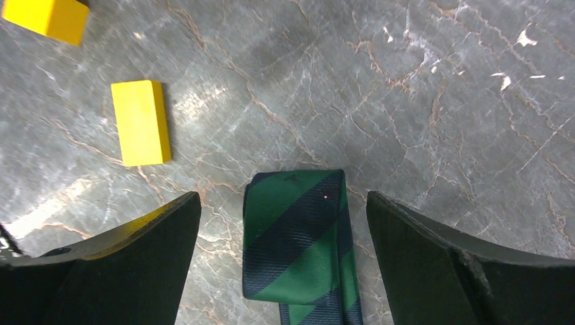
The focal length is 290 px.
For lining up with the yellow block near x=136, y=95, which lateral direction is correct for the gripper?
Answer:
Left
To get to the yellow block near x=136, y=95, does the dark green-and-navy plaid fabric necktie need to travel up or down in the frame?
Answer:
Up
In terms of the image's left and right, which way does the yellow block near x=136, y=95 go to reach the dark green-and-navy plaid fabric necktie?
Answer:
Right
